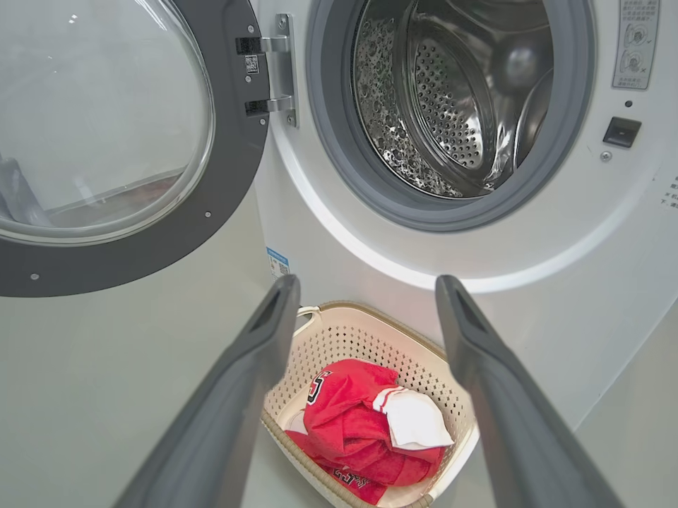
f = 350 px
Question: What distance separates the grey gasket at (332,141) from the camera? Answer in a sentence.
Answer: From the viewpoint of this photo, the grey gasket at (332,141) is 49.2 cm away.

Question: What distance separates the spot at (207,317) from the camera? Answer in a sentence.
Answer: From the viewpoint of this photo, the spot at (207,317) is 74.2 cm away.

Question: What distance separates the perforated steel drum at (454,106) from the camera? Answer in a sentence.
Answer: From the viewpoint of this photo, the perforated steel drum at (454,106) is 77.2 cm away.

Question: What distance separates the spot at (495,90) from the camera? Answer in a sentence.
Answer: From the viewpoint of this photo, the spot at (495,90) is 70.6 cm away.

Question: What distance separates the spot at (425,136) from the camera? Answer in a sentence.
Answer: From the viewpoint of this photo, the spot at (425,136) is 81.2 cm away.

